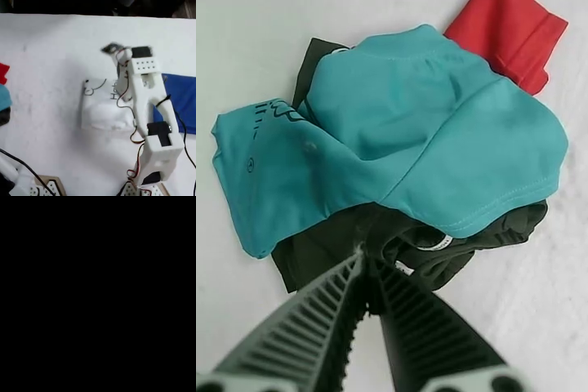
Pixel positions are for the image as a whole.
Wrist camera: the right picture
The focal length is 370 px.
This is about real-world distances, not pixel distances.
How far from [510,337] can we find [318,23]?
307mm

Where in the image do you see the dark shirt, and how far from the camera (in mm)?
(405,246), 265 mm

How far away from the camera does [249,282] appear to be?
327mm

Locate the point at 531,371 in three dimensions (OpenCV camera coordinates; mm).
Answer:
(100, 126, 267)

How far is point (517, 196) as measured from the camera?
24.3cm

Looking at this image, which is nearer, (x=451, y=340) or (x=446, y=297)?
(x=451, y=340)

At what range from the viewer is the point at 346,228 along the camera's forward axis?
0.26 meters

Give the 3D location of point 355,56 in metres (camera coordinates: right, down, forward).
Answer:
(-0.025, -0.094, 0.249)

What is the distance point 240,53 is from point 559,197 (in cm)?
31.0

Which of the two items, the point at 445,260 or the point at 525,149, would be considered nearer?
the point at 525,149

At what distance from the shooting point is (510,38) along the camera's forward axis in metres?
0.27

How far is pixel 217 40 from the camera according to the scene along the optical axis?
0.36 meters

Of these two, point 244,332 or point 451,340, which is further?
point 244,332

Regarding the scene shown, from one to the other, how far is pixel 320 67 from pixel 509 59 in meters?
0.14

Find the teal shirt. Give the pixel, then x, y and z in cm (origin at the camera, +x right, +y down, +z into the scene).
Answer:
(413, 139), at (1.3, -3.5, 22.4)

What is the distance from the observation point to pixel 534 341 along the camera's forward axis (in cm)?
26.8

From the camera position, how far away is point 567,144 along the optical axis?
240mm

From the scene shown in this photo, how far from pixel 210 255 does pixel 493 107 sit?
27.7 centimetres

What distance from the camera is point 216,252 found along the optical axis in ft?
1.11
